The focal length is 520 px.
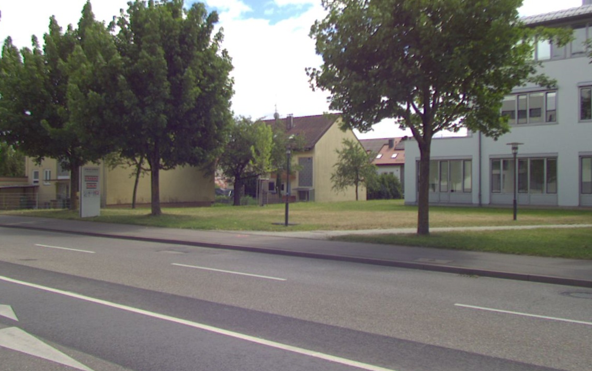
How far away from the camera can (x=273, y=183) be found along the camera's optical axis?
61390 millimetres

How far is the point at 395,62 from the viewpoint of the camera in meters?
13.7

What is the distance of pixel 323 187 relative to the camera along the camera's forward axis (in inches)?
2347

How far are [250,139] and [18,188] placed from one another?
20166 millimetres

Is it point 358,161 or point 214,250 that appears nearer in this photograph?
point 214,250

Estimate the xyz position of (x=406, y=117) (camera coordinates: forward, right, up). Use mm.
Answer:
(17858, 3688, 2221)

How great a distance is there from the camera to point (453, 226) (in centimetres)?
1899

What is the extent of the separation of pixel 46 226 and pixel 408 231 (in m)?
14.7

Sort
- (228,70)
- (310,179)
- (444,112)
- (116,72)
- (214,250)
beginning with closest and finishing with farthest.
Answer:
1. (214,250)
2. (444,112)
3. (116,72)
4. (228,70)
5. (310,179)

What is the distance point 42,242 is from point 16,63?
57.2 ft

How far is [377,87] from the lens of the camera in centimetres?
1420

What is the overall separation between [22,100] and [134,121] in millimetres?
7904

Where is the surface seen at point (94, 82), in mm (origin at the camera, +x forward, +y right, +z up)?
(20746, -8259, 4111)

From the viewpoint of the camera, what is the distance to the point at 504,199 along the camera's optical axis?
3304 centimetres

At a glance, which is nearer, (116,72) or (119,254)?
(119,254)

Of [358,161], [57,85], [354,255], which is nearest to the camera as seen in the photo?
[354,255]

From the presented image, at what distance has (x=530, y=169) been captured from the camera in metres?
37.7

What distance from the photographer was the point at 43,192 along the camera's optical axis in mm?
40912

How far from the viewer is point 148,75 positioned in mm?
21040

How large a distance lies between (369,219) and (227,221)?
5.94 m

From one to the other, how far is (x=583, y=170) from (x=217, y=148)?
21.0 m

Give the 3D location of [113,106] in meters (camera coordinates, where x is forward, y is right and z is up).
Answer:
(20.85, -7.48, 3.14)
